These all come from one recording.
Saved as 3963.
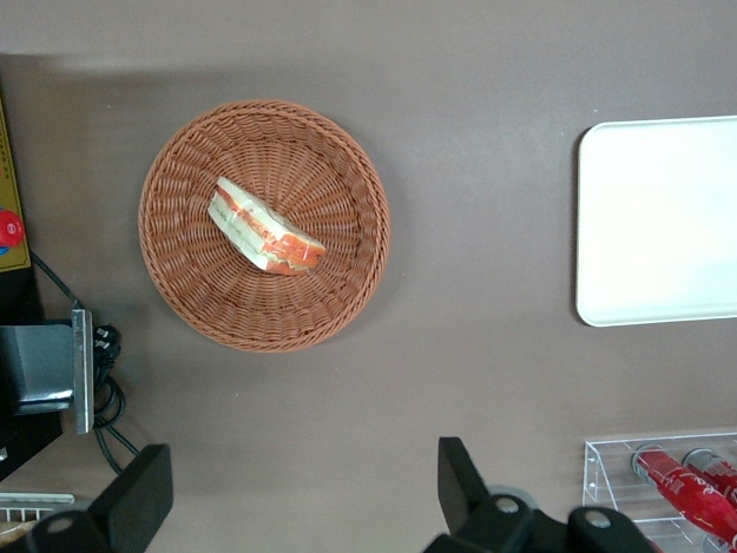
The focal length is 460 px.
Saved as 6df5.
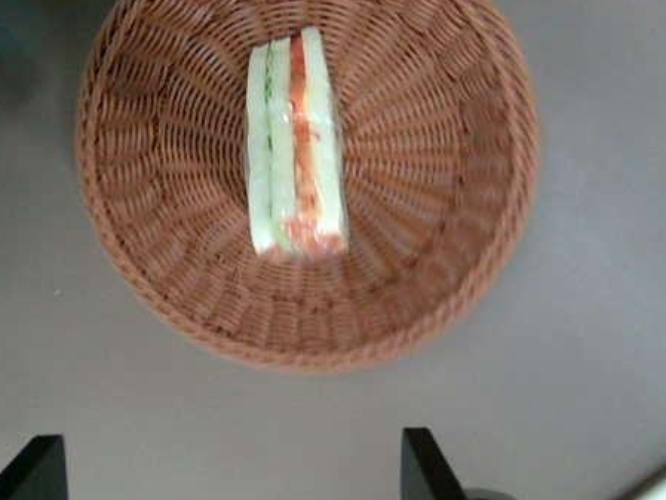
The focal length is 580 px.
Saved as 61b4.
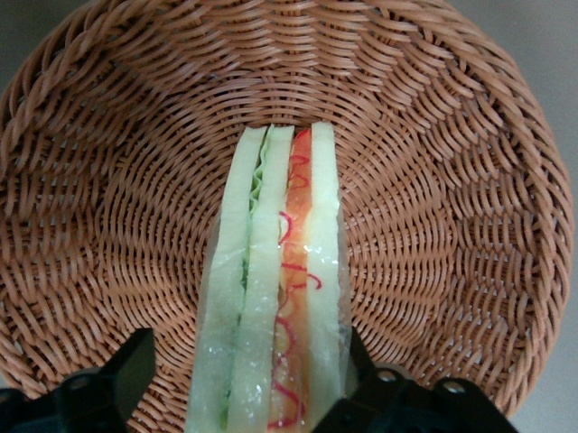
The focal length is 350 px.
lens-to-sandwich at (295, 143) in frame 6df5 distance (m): 0.320
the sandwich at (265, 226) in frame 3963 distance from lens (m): 0.474
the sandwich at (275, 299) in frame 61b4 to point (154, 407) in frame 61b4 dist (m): 0.149
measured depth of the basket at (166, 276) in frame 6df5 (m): 0.409
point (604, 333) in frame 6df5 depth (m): 0.447
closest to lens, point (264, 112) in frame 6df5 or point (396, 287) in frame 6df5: point (264, 112) in frame 6df5
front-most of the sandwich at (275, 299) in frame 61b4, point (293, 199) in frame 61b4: sandwich at (275, 299) in frame 61b4
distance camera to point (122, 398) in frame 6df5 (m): 0.486
